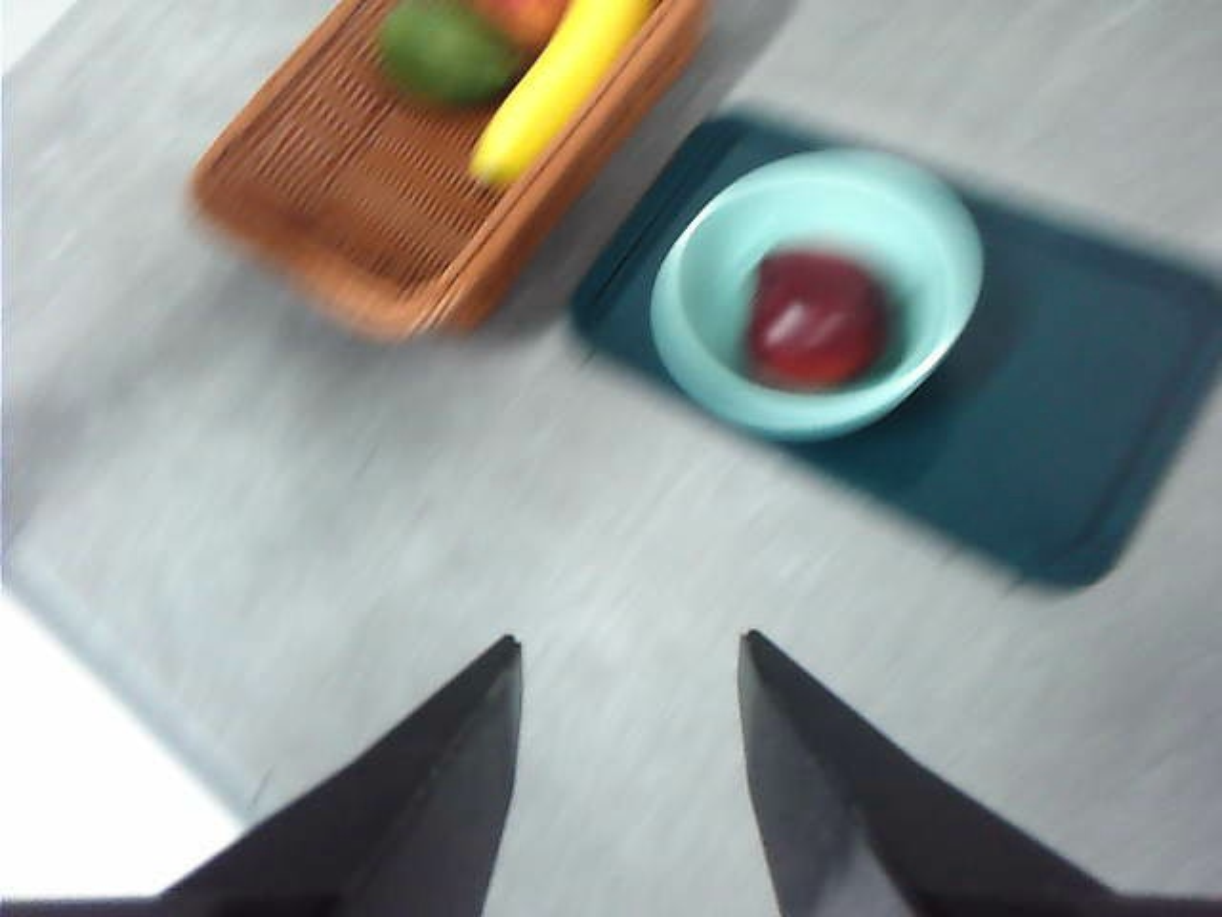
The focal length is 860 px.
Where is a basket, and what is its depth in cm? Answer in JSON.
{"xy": [337, 176], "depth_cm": 49.8}
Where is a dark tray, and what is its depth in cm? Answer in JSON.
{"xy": [1033, 447], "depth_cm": 35.2}
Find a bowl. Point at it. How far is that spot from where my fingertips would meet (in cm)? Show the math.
Where the fingertips would meet: at (633, 662), depth ≈ 12.3 cm
Bowl: at (871, 209), depth ≈ 36.8 cm
Forward = object depth - fingertip depth = 36.8 - 12.3 = 24.5 cm
Right of the fingertips ≈ 10.4 cm
Down from the fingertips ≈ -13.5 cm
Straight-line distance = √(forward² + right² + down²) = √(24.5² + 10.4² + (-13.5)²) = 29.8 cm
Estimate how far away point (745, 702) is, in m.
0.115
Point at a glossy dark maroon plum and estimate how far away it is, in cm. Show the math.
Position in the image: (816, 333)
Edges: (818, 251), (818, 388)
Apparent span = 388 - 251 = 137 px
Real span ≈ 5.8 cm
Distance = focal length · real span / apparent span = 860 · 5.8 / 137 = 36.4 cm
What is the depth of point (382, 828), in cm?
7.5
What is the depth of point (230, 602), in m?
0.421
